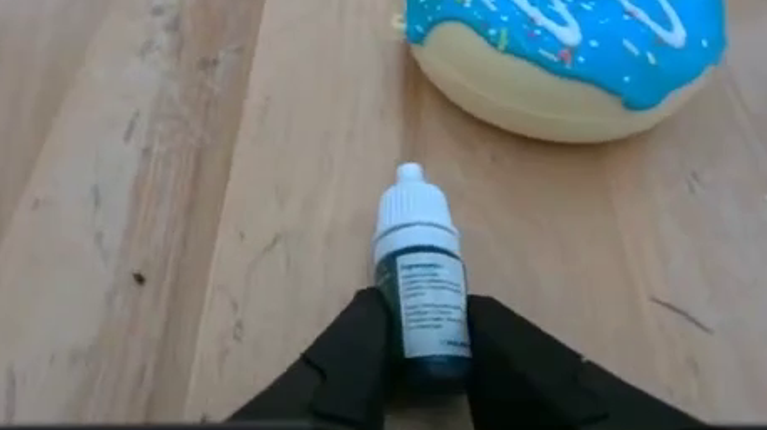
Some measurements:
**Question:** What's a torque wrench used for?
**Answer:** It tightens a bolt or nut to a specific torque.

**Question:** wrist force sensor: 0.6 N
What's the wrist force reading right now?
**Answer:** 0.6 N

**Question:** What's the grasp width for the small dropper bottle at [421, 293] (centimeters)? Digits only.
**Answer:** 1.7

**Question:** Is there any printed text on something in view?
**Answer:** Yes, there's a label with small printed text.

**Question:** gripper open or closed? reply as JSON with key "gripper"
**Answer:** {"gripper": "closed"}

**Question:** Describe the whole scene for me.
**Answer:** A small dark bottle with a white ribbed cap and a printed label sits between two black gripper fingers. Behind it is part of a donut-like object with blue icing, white squiggles and sprinkles. Everything is on a light wooden surface with a few scuffs and marks.

